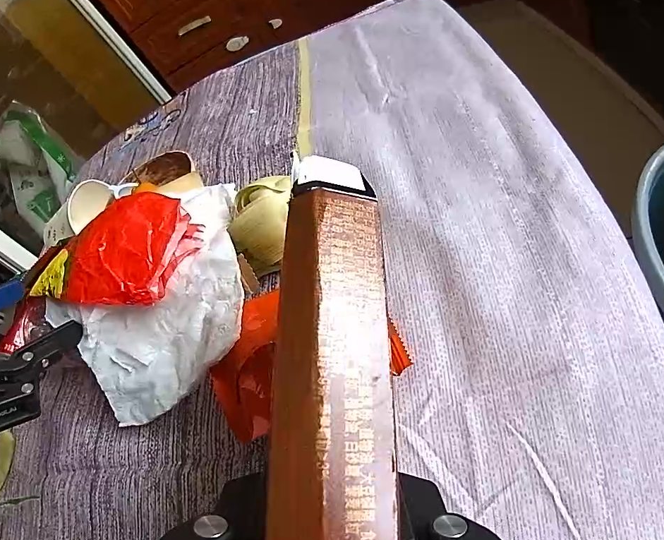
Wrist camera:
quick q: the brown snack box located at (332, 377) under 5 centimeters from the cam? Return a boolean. False
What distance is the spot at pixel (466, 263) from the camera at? 22.3 centimeters
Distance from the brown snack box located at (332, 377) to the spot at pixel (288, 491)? 2.1 centimeters
